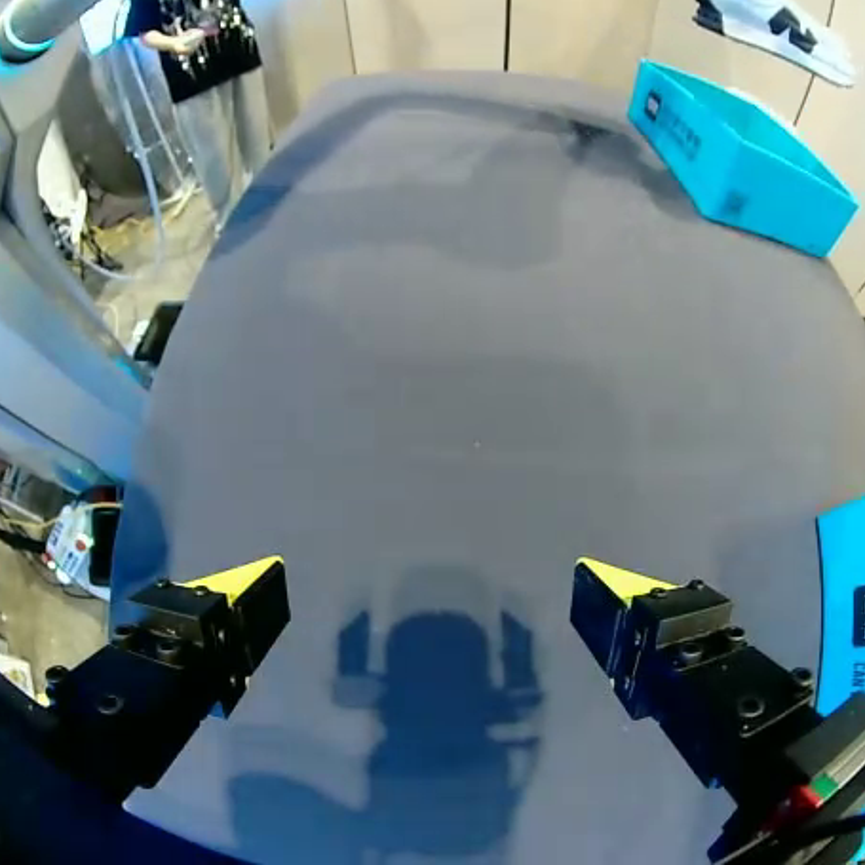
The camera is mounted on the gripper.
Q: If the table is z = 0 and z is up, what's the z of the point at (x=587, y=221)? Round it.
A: Relative to the table, the height of the point at (x=587, y=221) is 0 centimeters.
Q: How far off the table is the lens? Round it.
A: The lens's height over the table is 27 centimeters.
